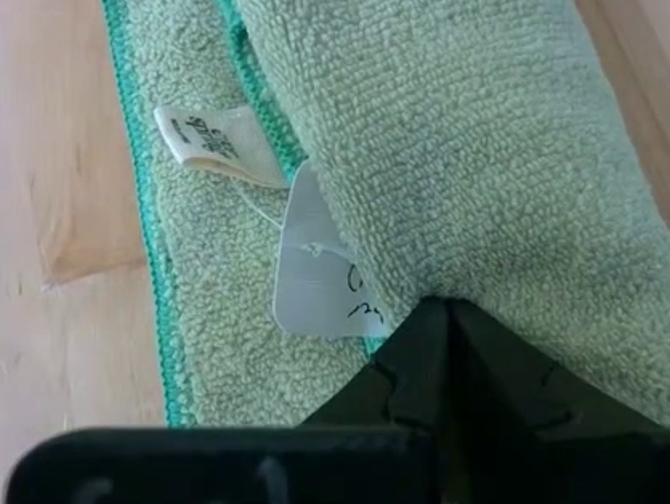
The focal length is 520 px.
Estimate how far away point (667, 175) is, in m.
0.114
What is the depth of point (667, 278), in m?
0.098
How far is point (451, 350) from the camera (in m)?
0.089
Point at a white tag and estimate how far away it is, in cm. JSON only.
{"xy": [326, 304], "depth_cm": 10.5}
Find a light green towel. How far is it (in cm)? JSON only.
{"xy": [436, 82], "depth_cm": 10.3}
